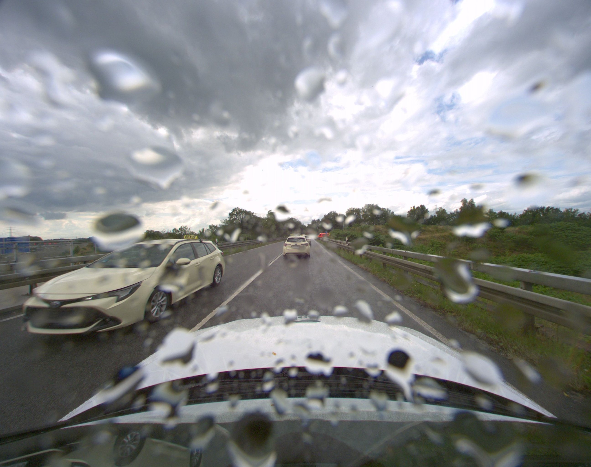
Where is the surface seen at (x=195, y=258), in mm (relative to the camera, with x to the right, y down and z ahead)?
(-2532, 625, 5381)

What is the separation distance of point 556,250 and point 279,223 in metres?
74.6

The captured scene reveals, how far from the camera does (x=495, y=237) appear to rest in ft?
212

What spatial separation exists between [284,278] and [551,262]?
68.9 metres

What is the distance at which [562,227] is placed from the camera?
59946 millimetres

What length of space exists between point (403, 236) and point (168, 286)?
7024 centimetres

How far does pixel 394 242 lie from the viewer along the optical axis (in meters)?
42.6

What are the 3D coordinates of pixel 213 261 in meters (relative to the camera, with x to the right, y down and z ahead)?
(-2.47, 0.83, 6.34)

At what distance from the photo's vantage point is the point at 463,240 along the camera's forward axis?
6337 cm

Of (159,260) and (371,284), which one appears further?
(371,284)

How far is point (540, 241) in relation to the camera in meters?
61.0

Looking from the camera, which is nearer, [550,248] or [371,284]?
[371,284]

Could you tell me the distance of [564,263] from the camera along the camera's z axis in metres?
46.1

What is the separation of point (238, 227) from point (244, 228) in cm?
301

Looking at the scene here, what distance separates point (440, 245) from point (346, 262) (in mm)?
54186

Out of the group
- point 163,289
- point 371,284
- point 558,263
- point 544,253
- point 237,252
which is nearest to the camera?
point 163,289

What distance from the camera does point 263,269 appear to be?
9.42 metres

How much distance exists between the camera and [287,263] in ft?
38.5

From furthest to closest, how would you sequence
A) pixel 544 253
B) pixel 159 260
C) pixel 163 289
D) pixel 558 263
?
pixel 544 253 > pixel 558 263 > pixel 159 260 > pixel 163 289

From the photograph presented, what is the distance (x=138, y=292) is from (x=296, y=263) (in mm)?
8228

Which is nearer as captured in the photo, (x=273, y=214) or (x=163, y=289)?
(x=163, y=289)

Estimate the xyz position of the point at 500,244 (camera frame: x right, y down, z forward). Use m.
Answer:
(56.05, 3.39, 61.79)

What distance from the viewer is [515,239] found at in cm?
5942
